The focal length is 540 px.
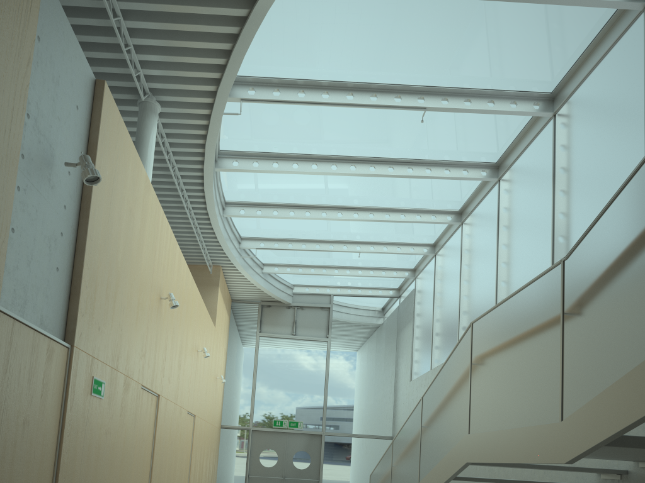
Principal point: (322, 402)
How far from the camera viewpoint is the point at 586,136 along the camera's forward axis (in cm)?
606

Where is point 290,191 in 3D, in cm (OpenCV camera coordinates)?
(-57, -369, 939)

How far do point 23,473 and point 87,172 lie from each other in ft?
6.38

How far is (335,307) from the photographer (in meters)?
15.1

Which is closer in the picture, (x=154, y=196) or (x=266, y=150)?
(x=154, y=196)

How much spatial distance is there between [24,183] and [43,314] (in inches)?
31.3

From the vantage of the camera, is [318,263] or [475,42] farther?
[318,263]

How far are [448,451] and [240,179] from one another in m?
6.21

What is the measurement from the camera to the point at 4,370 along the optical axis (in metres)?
2.95

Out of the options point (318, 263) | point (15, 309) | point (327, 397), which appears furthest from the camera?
point (327, 397)

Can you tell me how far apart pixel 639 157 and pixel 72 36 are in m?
4.93

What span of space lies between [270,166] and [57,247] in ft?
17.6

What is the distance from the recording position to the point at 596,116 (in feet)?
19.3

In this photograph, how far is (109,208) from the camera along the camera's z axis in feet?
14.3

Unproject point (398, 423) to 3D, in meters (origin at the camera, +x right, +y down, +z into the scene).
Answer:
(2.02, 0.59, 14.21)

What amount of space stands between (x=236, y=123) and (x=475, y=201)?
4454 mm

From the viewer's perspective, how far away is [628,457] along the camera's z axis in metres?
4.10

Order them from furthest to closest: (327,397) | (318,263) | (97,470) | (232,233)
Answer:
(327,397) → (318,263) → (232,233) → (97,470)

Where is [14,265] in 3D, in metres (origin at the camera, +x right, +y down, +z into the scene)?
(-1.76, -0.78, 3.06)

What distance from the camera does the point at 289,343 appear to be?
14.9 m

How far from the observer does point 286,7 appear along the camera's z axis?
5383 mm

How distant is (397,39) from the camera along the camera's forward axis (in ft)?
19.2

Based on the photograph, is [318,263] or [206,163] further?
[318,263]
